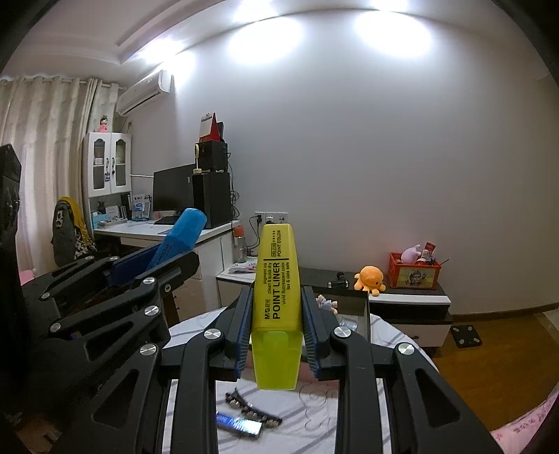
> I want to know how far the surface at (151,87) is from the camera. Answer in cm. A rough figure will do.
145cm
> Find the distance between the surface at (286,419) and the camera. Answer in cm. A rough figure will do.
21cm
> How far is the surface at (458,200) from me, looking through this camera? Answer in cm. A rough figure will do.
105cm
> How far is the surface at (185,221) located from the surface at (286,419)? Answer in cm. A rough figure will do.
27cm
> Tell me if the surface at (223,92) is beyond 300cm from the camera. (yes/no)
no
